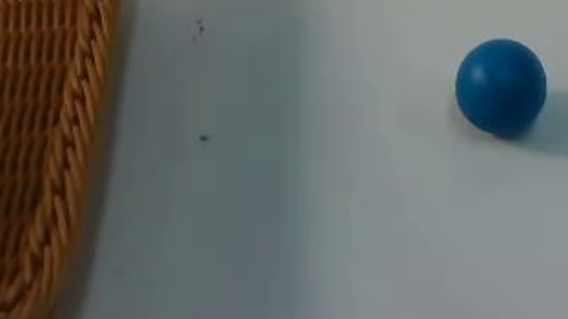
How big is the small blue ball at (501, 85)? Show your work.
Physical span ~ 4.3 cm
Opposite edges: (479, 130), (521, 45)
Span in the image = sqrt((521 - 479)**2 + (130 - 45)**2) = 95 px
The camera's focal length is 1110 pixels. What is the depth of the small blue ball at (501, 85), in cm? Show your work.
Depth = focal length * physical span / span in the image = 1110 * 4.3 / 95 = 50.2 cm
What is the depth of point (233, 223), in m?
0.496
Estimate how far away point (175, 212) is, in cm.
50.2
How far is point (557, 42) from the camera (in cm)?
56.6
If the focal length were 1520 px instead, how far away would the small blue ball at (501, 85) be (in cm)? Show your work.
Depth = focal length * physical span / span in the image = 1520 * 4.3 / 95 = 68.8 cm
